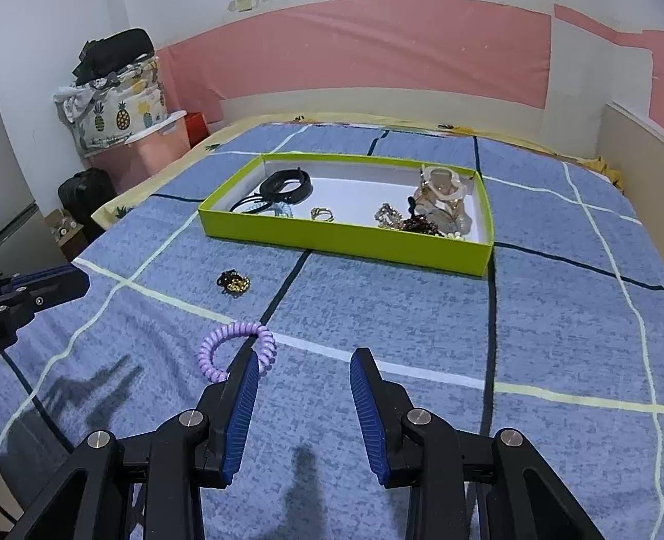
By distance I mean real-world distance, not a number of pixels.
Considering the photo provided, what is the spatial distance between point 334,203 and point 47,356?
336mm

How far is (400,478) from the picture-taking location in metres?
0.064

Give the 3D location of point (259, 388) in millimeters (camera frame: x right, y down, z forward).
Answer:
(-44, 74, 182)

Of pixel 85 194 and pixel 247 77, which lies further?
pixel 247 77

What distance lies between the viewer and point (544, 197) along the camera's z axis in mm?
349

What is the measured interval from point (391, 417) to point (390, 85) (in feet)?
5.017

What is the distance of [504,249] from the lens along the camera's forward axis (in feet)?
0.894

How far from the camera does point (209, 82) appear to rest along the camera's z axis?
155.3 cm

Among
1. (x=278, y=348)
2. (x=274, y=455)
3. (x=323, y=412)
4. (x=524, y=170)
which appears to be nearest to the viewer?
(x=274, y=455)

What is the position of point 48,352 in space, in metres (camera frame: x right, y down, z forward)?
(-0.259, 0.075, 0.195)

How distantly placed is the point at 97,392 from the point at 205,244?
0.181 metres

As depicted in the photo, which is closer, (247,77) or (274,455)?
(274,455)

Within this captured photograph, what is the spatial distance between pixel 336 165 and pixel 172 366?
0.977 ft

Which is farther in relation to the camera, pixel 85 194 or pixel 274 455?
pixel 85 194

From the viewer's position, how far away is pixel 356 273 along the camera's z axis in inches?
10.17

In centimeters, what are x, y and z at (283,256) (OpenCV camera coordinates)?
(-4.3, -1.2, 28.0)

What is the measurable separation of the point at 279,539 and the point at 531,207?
1.330ft

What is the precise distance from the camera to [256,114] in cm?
162.2

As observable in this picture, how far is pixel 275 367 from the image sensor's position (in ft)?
0.637

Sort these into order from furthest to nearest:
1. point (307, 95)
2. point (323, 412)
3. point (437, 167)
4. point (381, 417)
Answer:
1. point (307, 95)
2. point (437, 167)
3. point (323, 412)
4. point (381, 417)

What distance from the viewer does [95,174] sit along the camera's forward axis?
46.89 inches

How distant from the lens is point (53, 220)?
1165 mm

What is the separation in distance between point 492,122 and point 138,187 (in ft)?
5.161
